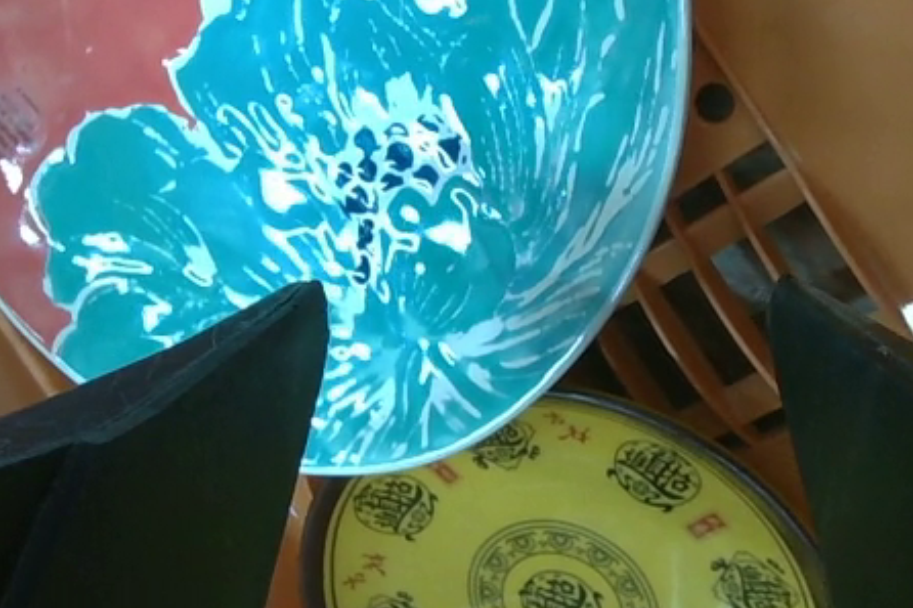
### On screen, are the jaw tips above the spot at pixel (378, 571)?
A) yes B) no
A

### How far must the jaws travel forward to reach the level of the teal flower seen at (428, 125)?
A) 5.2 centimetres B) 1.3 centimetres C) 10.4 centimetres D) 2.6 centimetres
A

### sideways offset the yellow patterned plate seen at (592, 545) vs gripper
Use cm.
1.2 centimetres right

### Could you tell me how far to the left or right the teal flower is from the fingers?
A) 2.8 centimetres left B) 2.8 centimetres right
A

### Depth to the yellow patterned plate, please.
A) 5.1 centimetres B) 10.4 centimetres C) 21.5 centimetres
C

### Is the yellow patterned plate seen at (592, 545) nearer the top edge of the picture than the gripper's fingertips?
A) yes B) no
B

